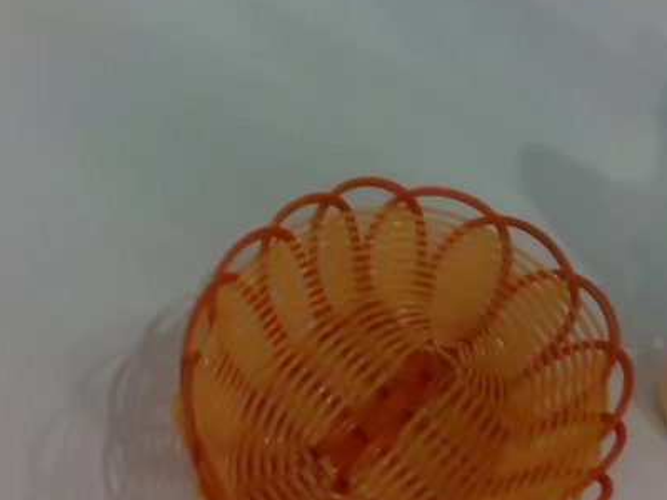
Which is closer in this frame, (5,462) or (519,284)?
(5,462)

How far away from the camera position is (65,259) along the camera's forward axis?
1.180ft

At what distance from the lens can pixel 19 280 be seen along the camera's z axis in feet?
1.14

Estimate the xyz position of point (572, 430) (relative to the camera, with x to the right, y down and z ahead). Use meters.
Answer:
(0.081, 0.062, 0.356)

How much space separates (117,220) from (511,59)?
0.28 m

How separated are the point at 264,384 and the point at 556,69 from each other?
31.5 cm

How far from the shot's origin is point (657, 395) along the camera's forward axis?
42.8 cm

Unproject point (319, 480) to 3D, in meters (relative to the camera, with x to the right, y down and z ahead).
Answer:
(-0.005, 0.074, 0.326)

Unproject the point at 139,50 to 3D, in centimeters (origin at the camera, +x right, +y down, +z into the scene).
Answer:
(-8.8, -9.0, 45.4)

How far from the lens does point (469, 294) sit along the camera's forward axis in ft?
1.27

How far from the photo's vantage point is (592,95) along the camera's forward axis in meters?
0.57

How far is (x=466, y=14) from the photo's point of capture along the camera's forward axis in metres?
0.58

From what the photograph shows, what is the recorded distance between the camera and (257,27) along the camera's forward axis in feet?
1.64

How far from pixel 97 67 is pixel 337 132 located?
112 millimetres

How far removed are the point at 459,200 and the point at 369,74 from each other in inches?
3.51

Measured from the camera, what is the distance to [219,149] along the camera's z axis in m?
0.43

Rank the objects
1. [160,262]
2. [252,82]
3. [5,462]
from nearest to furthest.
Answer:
[5,462] < [160,262] < [252,82]

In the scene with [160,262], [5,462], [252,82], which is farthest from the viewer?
[252,82]

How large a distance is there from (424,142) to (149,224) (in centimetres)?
15.7

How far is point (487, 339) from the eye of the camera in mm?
385

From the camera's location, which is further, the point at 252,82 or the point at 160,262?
the point at 252,82

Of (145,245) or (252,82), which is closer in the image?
(145,245)
